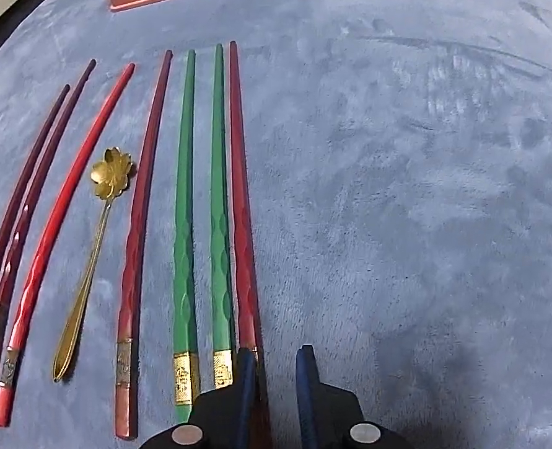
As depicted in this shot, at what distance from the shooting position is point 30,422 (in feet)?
0.427

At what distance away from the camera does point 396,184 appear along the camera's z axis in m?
0.161

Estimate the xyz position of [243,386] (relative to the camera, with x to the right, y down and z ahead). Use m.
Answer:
(-0.009, 0.043, 0.095)

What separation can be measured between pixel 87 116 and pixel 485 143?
238mm

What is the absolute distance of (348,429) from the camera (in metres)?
0.075

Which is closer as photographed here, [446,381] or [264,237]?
[446,381]

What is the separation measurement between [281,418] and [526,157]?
0.163 meters

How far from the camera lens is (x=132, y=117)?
217 millimetres

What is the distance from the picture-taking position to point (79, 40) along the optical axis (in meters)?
0.304

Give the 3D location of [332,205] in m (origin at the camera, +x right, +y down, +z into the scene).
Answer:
(0.024, -0.008, 0.161)

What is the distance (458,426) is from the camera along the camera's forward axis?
10.7cm

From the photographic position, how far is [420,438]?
107 mm

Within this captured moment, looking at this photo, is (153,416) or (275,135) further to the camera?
(275,135)

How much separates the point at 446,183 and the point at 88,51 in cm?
30.1

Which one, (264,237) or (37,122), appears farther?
(37,122)

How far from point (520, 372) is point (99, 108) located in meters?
0.272

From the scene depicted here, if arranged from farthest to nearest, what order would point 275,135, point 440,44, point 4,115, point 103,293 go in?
point 4,115
point 440,44
point 275,135
point 103,293

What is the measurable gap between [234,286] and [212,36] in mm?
192

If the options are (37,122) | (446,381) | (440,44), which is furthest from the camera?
(37,122)

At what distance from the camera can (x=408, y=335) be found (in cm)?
12.7

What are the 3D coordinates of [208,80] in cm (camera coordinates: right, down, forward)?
(-4.1, -8.8, 22.2)

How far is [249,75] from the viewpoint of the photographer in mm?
218

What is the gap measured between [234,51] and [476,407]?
236 mm
